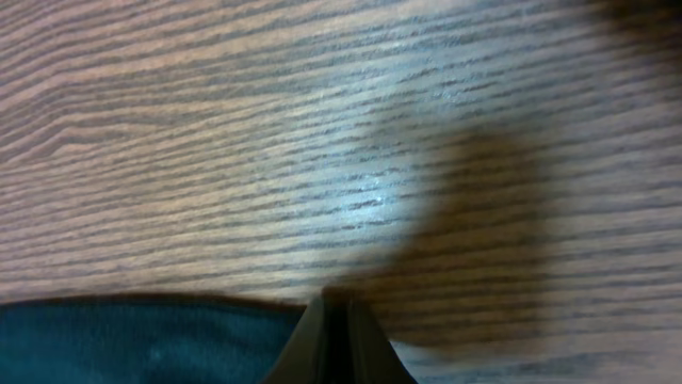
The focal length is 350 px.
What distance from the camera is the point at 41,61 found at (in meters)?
0.12

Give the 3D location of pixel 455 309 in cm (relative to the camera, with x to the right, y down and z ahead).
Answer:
(3.3, 3.3, 9.6)

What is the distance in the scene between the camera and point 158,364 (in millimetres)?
119

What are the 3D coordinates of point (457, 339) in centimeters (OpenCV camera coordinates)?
(3.4, 4.2, 9.7)

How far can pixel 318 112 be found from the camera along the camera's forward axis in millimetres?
100

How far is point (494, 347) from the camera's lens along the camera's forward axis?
0.310ft

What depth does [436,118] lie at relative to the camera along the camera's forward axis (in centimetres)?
9.3

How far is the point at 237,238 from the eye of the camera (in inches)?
4.35

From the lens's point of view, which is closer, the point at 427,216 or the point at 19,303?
the point at 427,216

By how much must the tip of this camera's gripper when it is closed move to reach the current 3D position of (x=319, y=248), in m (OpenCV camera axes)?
(-0.005, -0.018, 0.009)

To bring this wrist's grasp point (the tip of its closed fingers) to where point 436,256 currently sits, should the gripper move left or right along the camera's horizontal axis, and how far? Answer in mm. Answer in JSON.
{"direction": "right", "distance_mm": 28}

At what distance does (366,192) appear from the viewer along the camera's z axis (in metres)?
0.10

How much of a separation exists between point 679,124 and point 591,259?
37 millimetres

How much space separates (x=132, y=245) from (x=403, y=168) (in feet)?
0.32

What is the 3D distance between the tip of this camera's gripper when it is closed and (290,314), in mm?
20

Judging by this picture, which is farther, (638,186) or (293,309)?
(293,309)

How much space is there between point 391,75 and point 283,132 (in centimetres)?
3.5

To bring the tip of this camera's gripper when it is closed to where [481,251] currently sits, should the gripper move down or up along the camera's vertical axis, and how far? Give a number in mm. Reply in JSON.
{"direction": "up", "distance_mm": 18}

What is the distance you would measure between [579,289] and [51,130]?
0.579 feet

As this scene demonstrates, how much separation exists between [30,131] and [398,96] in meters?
0.13

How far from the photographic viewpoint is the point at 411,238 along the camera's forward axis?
0.319ft

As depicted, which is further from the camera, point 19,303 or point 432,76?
point 19,303

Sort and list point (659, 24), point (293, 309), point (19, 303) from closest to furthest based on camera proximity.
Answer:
point (659, 24), point (293, 309), point (19, 303)

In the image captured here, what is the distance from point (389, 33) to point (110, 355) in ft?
0.47

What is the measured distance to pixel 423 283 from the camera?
9.7 cm

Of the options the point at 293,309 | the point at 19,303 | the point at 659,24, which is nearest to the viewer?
the point at 659,24

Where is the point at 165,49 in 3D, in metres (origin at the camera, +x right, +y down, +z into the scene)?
(-0.055, -0.045, 0.110)
